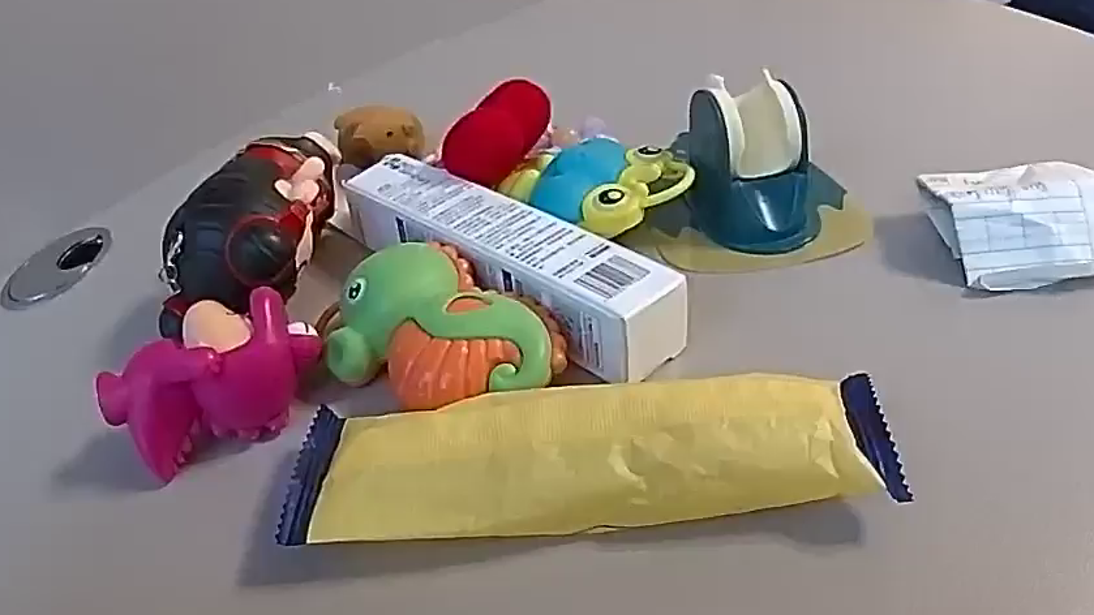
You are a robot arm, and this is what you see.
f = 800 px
Pushing the pink toy at (209, 383) over toward the yellow wrapper: right or left, camera view?
right
An arrow in the image starts at the yellow wrapper and ends at the pink toy at (209, 383). Ignoring vertical movement, which way does it point, left or right?
left
